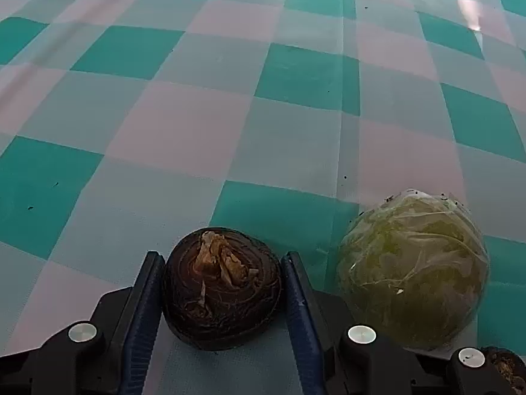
[request] Would the dark brown fruit at x=222, y=282 be too wide for fingers opened to 21 mm?
[reply] Yes.
[request] Would a person carrying the green checked cloth at x=105, y=45 over to the dark brown fruit at x=222, y=282 have to move it toward the right or the left side of the photo?
[reply] right
[request] Does the green checked cloth at x=105, y=45 appear to the left or to the right of the green fruit at x=413, y=261 in the frame?
[reply] left
[request] To get the green checked cloth at x=105, y=45 onto the green fruit at x=413, y=261, is the required image direction down or up?
[reply] down
